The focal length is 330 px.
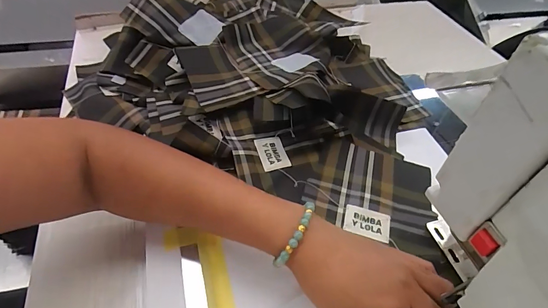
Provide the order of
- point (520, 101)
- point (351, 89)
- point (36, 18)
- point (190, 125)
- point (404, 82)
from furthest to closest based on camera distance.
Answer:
point (36, 18), point (404, 82), point (351, 89), point (190, 125), point (520, 101)

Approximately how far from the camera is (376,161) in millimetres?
429

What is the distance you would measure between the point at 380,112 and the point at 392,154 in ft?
0.21

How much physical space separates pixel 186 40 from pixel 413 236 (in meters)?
0.41

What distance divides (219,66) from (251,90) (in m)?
0.07

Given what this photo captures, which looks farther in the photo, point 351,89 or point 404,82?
point 404,82

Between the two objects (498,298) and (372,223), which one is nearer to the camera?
(498,298)

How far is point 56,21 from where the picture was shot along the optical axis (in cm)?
89.5

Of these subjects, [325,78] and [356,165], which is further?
[325,78]

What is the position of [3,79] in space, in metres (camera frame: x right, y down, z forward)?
(-0.602, -0.166, 0.742)

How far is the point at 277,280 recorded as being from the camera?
1.036ft

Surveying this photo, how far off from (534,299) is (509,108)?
0.10m

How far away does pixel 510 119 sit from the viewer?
17.4cm

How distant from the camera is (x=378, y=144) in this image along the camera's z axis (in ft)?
1.47

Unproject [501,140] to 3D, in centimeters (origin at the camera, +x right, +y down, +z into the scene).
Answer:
(12.3, -0.7, 18.0)

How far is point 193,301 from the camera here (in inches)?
12.45

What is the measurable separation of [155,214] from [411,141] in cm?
34.5

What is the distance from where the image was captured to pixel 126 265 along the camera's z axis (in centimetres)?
34.0

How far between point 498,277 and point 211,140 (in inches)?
11.89

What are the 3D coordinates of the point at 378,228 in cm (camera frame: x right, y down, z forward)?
(11.4, 8.1, 36.4)

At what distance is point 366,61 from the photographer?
558 millimetres

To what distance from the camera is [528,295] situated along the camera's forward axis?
17.5 cm

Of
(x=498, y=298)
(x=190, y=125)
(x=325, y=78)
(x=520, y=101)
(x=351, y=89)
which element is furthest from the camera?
(x=325, y=78)
